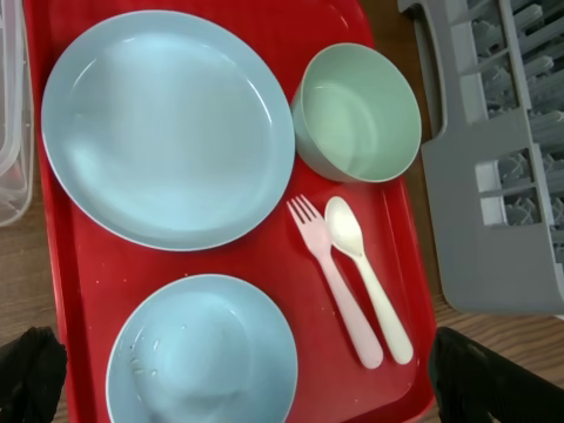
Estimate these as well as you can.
If you measured straight from pixel (534, 148) to pixel (348, 131) with a ruler, what would you get? No need to be exact. Reply in plain English. Answer: The 3D distance between pixel (534, 148) and pixel (348, 131) comes to 147 mm.
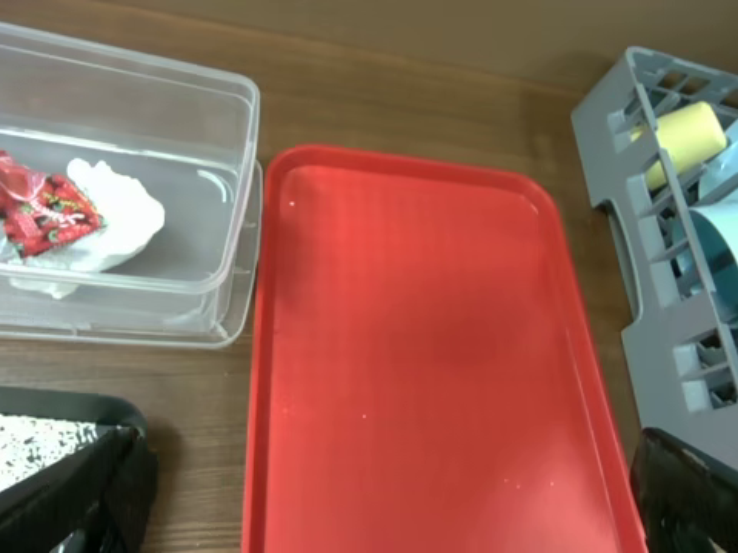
If you measured straight from pixel (409, 467) to pixel (655, 378) with a ruler, what would you get? No need to be exact. Reply in plain English. Answer: The 3D distance between pixel (409, 467) and pixel (655, 378) comes to 236 mm.
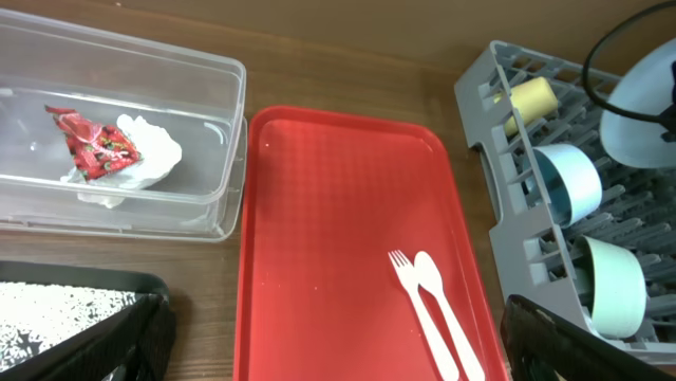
If you measured straight from pixel (541, 213) to pixel (457, 311) with a ruler, what would you get? No need to be exact. Reply in plain English. Answer: The 3D distance between pixel (541, 213) and pixel (457, 311) comes to 159 mm.
